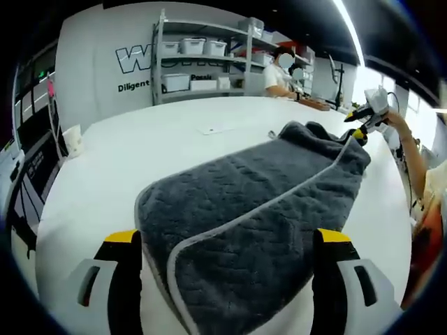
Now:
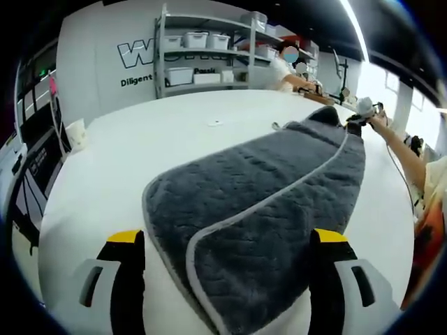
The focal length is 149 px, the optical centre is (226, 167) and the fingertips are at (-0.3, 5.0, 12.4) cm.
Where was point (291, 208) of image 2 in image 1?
[277, 221]
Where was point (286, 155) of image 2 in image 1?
[280, 164]
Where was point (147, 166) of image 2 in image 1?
[141, 174]
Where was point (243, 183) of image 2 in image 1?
[232, 194]
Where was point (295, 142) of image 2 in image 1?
[290, 152]
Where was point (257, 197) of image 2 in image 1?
[244, 208]
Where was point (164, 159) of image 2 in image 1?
[157, 167]
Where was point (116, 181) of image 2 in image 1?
[111, 187]
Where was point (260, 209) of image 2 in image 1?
[245, 221]
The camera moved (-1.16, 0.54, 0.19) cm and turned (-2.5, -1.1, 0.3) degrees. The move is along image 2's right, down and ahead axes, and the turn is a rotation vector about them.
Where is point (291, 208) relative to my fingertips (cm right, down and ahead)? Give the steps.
In image 1: (277, 221)
Lens distortion: too large to triangulate
Estimated depth ≈ 15.7 cm
Right of the camera ≈ 7.6 cm
Down from the camera ≈ 4.7 cm
From the fingertips = (right, down, depth) - fingertips = (7.6, 4.7, 15.7) - (-0.3, 5.0, 12.4) = (7.9, -0.3, 3.3) cm
If I closed now, would that point be between the fingertips? no
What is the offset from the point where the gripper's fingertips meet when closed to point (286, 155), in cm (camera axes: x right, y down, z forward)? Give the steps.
In image 1: (280, 164)
Lens distortion: small
Without the rotation = (280, 164) rotated by (2.5, 1.1, -0.3) degrees = (283, 157)
Shift in x = 283 - 286 = -3 px, too small to triangulate
Estimated depth ≈ 25.5 cm
Right of the camera ≈ 11.0 cm
Down from the camera ≈ -2.3 cm
From the fingertips = (right, down, depth) - fingertips = (11.0, -2.3, 25.5) - (-0.3, 5.0, 12.4) = (11.3, -7.3, 13.1) cm
If I closed now, would that point be between the fingertips? no
